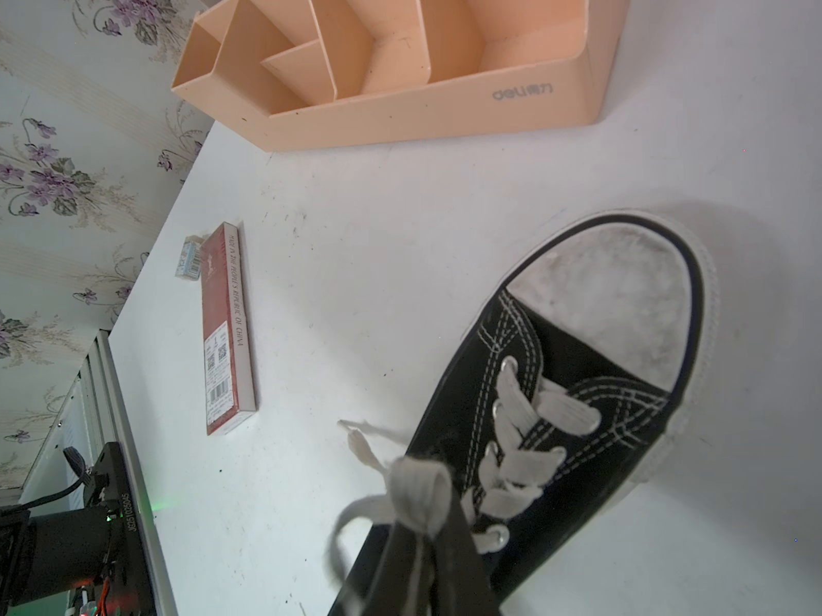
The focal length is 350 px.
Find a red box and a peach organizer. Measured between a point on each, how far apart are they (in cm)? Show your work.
Red box: at (229, 383), depth ~ 27.8 cm
Peach organizer: at (308, 73), depth ~ 26.4 cm
Gap in the image plane ~ 23.4 cm
Depth gap = 27.8 - 26.4 = 1.4 cm
Distance = sqrt(gap in the image plane**2 + depth gap**2) = sqrt(23.4**2 + 1.4**2) = 23.4 cm
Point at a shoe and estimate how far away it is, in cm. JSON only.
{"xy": [555, 418], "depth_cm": 12.0}
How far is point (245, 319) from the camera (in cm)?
31.1
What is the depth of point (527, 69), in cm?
15.5
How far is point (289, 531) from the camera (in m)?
0.231
